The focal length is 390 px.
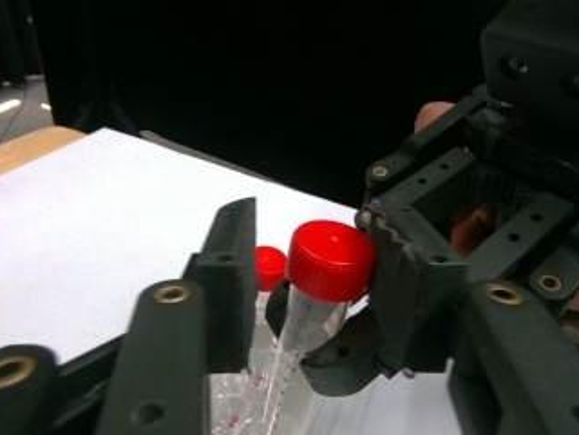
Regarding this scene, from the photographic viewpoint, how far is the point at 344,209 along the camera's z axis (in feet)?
1.510

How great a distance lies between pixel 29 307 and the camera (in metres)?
0.288

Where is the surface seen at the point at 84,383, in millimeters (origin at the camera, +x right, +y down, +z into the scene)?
(-34, 27, 63)

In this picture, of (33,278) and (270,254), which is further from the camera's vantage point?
(33,278)

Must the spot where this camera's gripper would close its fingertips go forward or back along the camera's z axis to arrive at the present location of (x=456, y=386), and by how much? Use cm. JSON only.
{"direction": "back", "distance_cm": 4.0}

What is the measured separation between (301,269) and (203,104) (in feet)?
3.818

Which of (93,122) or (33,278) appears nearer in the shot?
(33,278)

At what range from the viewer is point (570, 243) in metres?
0.121

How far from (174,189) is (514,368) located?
0.425 m

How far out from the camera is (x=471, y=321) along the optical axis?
0.069 meters

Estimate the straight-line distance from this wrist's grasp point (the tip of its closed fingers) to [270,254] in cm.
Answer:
7.4

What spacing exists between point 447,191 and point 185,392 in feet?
0.427

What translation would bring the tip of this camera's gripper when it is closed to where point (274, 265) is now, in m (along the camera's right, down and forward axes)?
(-0.013, 0.014, 0.067)

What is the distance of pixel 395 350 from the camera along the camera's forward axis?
8.4 centimetres

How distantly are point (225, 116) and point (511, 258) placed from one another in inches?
43.30

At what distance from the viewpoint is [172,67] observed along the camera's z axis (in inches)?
45.86

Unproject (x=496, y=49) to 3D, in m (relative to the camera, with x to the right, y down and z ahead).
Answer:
(0.075, -0.060, 0.143)

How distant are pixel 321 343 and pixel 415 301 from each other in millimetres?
41

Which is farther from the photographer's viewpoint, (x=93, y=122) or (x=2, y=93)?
(x=2, y=93)

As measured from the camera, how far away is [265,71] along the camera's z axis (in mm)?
999

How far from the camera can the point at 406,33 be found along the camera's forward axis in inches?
31.08

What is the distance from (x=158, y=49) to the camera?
1.159 m

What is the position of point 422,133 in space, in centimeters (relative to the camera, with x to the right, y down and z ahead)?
(5.6, -3.5, 16.7)

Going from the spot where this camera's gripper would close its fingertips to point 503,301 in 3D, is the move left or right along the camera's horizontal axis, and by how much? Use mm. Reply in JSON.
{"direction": "right", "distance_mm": 31}

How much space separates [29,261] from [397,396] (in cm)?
31.3

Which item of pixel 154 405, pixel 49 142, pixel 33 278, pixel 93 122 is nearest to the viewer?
pixel 154 405

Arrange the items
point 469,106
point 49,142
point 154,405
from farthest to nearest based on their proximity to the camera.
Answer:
point 49,142
point 469,106
point 154,405
